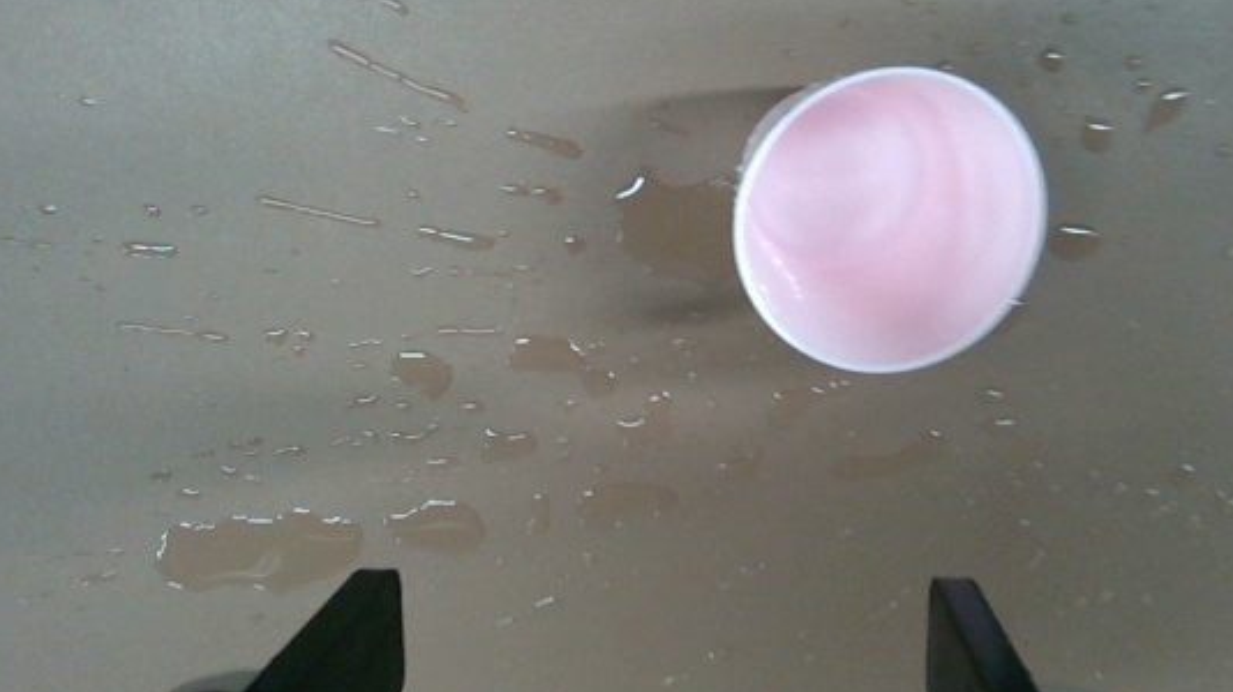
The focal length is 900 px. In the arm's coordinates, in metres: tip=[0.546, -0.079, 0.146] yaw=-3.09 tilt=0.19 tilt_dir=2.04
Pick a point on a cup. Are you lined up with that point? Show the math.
Cup: pixel (890, 215)
Spot straight below the gripper: (658, 352)
Error right in the picture ≈ 0.079 m
Error up in the picture ≈ 0.049 m
Picture right, in the arm's axes = (cos(yaw), sin(yaw)) = (cos(-3.09), sin(-3.09)) = (-0.999, -0.052)
Picture up, in the arm's axes = (-sin(yaw), cos(yaw)) = (0.052, -0.999)
Move = error right · picture right + error up · picture up = 0.079 · (-0.999, -0.052) + 0.049 · (0.052, -0.999) = (-0.076, -0.053) m
Target = tip + move = (0.546, -0.079) + (-0.076, -0.053) = (0.470, -0.132) m
Length of the move = √((-0.076)² + (-0.053)²) = 0.093 m
Lined up (within 0.02 m)? 0.093 ≥ 0.02, so no
